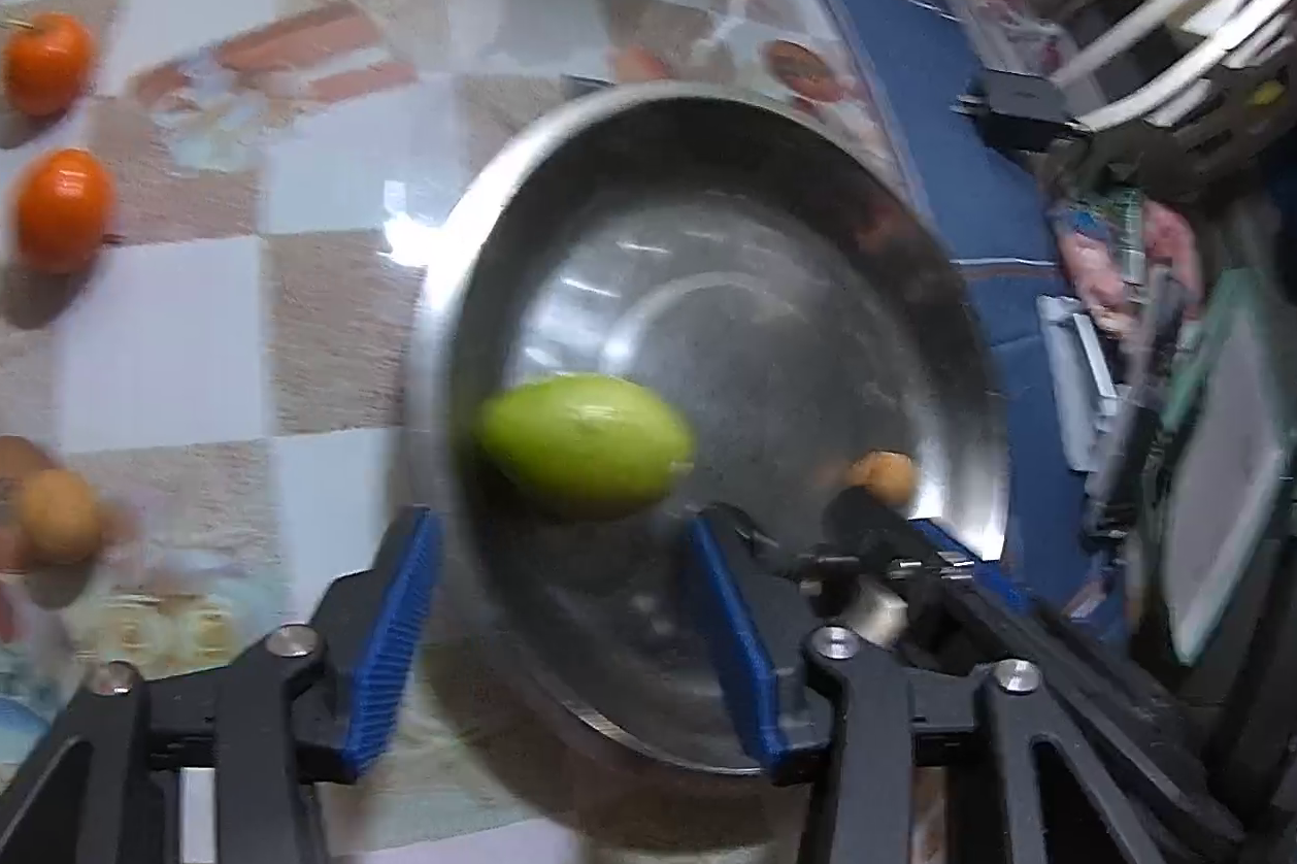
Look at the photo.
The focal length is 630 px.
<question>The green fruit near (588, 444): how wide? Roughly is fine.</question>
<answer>roughly 4 cm</answer>
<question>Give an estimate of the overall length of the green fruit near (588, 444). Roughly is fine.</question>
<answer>roughly 6 cm</answer>
